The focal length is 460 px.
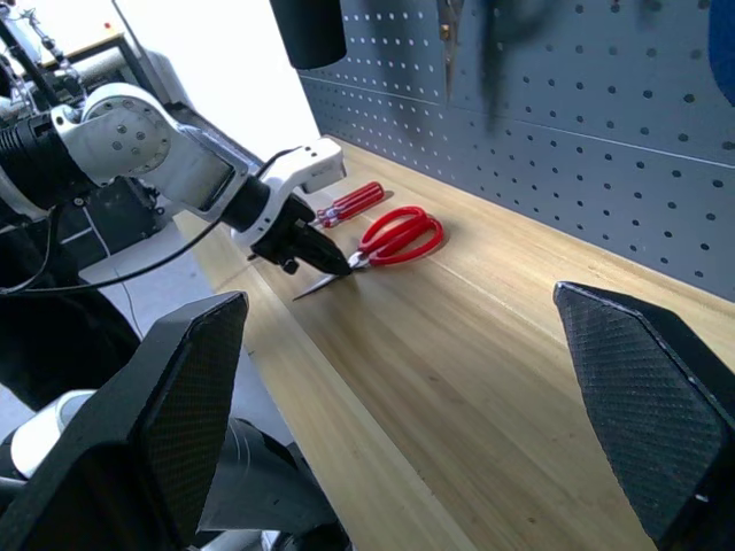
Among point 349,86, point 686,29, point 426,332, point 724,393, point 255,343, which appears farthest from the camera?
point 349,86

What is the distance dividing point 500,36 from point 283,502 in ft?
1.602

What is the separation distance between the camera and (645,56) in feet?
0.861

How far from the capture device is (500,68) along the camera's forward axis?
1.182 ft

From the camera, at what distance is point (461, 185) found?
0.509m

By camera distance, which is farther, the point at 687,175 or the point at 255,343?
the point at 255,343

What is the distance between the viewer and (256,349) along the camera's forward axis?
42.7 centimetres

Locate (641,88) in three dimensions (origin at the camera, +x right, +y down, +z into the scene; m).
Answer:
(0.172, -0.115, 0.276)

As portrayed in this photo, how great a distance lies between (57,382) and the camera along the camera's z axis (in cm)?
79.3

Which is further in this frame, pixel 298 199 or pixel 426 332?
pixel 298 199

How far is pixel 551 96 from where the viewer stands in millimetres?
334

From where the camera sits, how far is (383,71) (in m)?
0.516

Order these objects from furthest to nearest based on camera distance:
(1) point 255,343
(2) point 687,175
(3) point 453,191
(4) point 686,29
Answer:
(3) point 453,191 > (1) point 255,343 > (2) point 687,175 > (4) point 686,29

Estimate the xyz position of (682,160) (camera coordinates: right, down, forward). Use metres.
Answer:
(0.200, -0.072, 0.279)

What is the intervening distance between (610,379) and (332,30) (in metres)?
0.451

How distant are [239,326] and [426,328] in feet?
0.948

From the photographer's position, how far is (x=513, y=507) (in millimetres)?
251

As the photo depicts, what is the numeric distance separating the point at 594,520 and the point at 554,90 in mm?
282

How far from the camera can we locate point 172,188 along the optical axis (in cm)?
37.3

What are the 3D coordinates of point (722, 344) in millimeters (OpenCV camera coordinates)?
(223, 43, 276)

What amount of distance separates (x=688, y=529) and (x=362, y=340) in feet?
1.089

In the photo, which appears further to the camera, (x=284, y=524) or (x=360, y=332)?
(x=284, y=524)

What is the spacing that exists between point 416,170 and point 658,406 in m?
0.533
